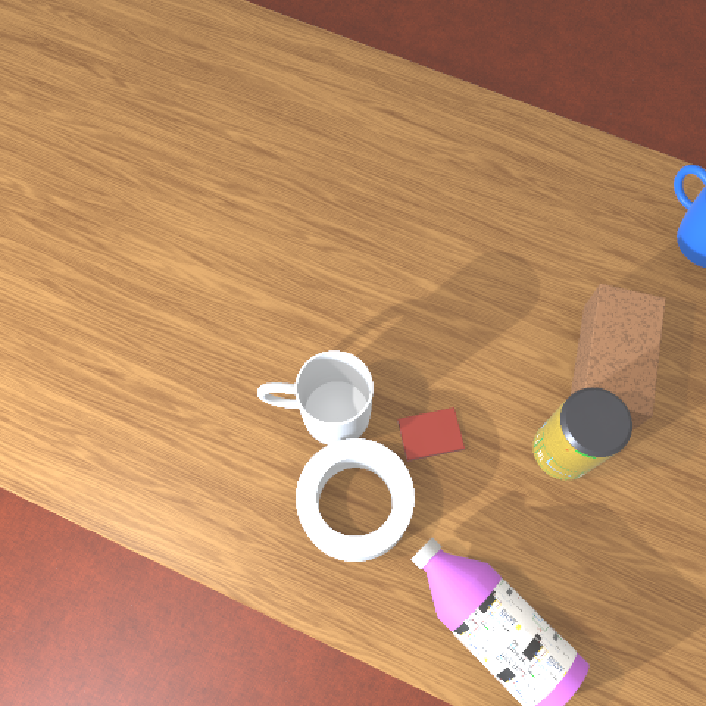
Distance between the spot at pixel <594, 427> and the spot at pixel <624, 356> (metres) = 0.124
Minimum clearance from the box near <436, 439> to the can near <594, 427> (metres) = 0.073
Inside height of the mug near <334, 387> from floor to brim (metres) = 0.086
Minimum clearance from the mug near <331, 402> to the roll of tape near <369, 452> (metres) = 0.005
